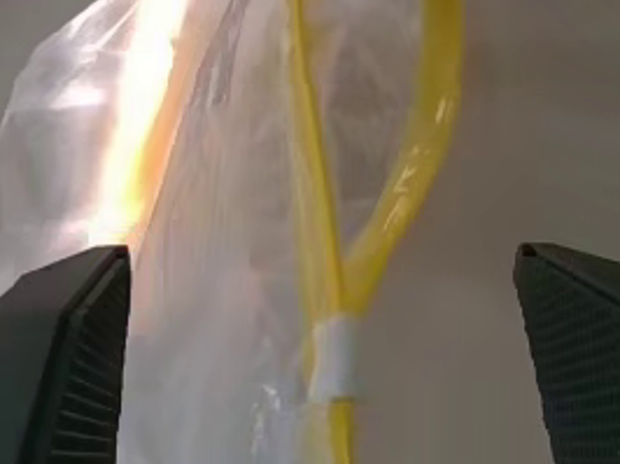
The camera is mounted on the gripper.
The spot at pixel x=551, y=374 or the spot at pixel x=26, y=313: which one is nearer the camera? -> the spot at pixel x=26, y=313
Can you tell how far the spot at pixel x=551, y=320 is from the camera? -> 100 millimetres
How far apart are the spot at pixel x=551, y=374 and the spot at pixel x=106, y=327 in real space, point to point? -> 47 millimetres
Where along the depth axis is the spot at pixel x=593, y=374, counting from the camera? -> 87 millimetres
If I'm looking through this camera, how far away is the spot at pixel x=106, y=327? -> 83 millimetres
